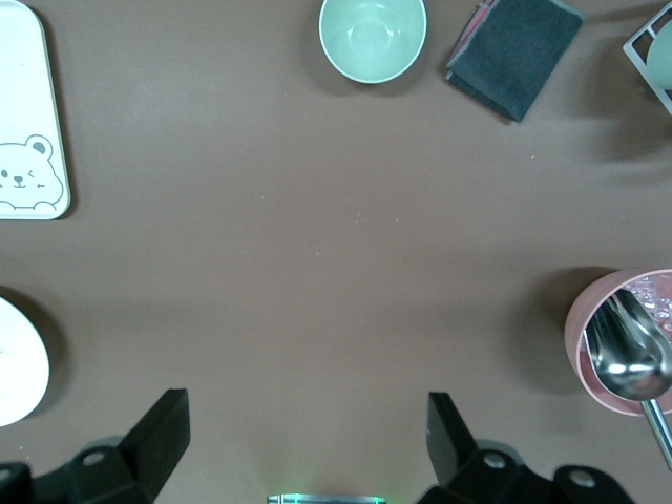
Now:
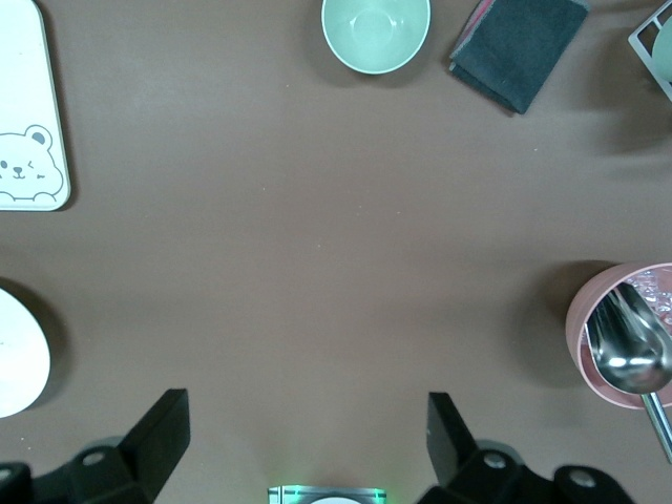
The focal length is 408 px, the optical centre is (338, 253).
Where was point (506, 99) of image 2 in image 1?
[503, 107]
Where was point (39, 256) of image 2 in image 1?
[39, 265]
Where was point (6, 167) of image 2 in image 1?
[7, 176]
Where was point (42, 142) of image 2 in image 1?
[42, 151]
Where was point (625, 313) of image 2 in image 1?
[624, 319]
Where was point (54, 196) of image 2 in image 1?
[54, 205]
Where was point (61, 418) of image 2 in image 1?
[60, 427]
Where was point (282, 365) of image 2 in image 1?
[282, 373]
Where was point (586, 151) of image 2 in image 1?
[583, 158]
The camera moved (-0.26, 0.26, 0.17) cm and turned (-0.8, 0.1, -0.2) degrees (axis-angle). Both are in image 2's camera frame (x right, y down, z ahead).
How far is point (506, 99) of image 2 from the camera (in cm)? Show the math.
Same point in image 1: (503, 107)
Lens distortion: small
Corrected for the turn = (503, 107) rotated by (0.8, -0.1, 0.2) degrees = (504, 101)
Parallax in x = 504 - 506 = -2 px, too small to triangulate
Estimated depth ~ 49.8 cm
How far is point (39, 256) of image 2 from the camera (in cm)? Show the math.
Same point in image 1: (39, 265)
Lens distortion: small
Corrected for the turn = (39, 265) rotated by (0.8, -0.1, 0.2) degrees = (38, 258)
Parallax in y = 258 - 256 = 2 px, too small to triangulate
Estimated depth ~ 57.5 cm
